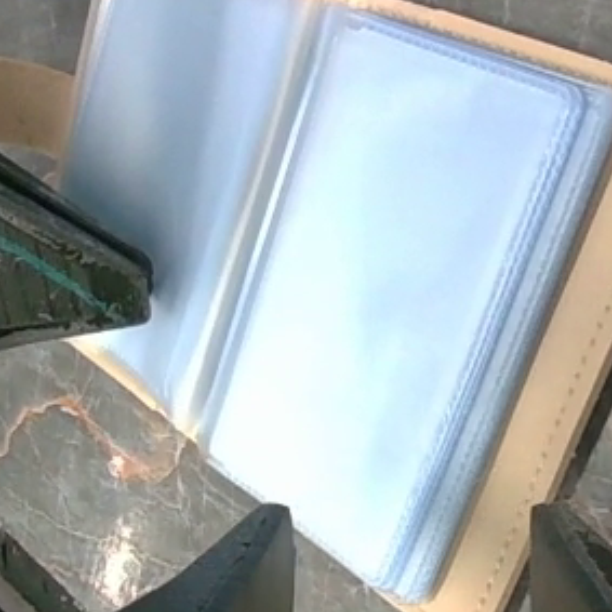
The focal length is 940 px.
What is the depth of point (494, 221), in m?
0.158
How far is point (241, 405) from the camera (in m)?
0.198
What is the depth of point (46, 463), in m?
0.257
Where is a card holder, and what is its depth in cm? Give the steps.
Pixel: (338, 163)
Endpoints: (217, 466), (371, 14)
Size in pixels = sqrt((371 - 217)**2 + (466 - 14)**2) = 478 px
True size ~ 9.7 cm
Depth = focal length * true size / size in pixels = 940 * 9.7 / 478 = 19.1 cm
